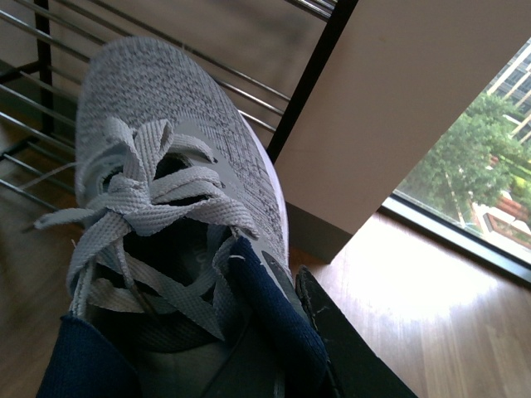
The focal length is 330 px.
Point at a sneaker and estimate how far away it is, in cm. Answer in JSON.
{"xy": [187, 310], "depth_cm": 10.1}
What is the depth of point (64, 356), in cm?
7.5
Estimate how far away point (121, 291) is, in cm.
9.6
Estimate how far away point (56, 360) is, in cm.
7.5
